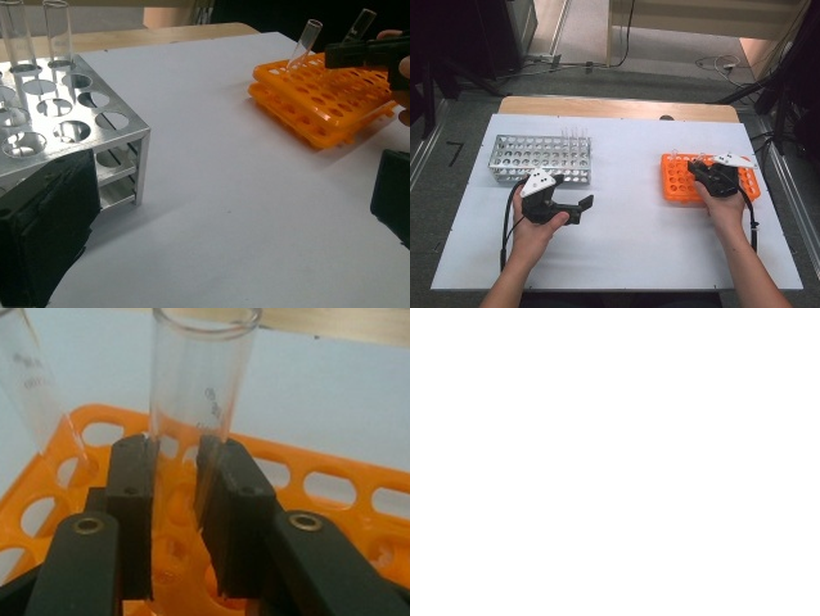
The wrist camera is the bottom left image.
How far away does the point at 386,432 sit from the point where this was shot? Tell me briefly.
23.1 cm.

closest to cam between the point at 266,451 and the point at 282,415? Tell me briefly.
That would be the point at 266,451.

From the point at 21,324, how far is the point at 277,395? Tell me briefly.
About 18.3 cm apart.

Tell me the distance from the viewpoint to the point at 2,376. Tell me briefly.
Depth: 10.0 cm.

